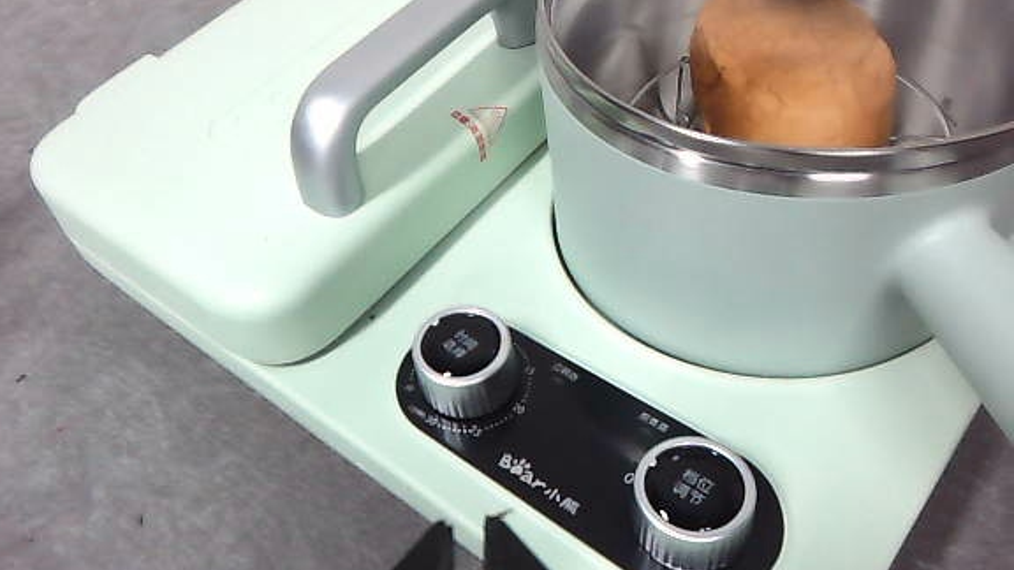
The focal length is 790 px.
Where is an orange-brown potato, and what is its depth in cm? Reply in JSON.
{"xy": [789, 62], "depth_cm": 22.1}
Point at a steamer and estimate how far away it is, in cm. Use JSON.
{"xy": [733, 270], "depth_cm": 22.3}
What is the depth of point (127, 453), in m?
0.35
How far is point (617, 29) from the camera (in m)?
0.29
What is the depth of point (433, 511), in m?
0.26
